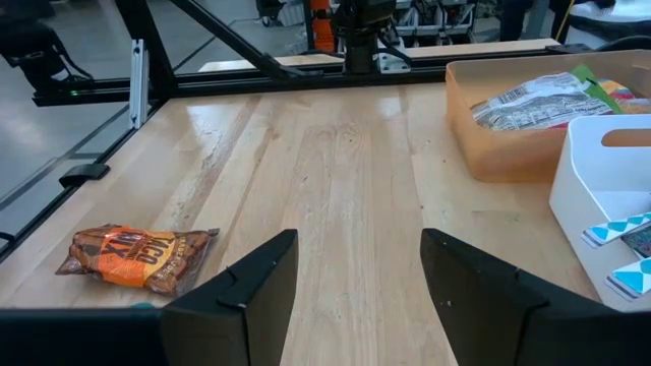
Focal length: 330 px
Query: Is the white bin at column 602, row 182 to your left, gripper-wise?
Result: No
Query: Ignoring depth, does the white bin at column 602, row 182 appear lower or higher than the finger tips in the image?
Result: Higher
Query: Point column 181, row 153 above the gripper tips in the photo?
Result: Yes
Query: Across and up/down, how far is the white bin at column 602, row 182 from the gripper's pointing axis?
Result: Right by 0.250 metres, down by 0.051 metres
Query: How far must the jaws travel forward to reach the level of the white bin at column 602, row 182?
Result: 0.195 metres
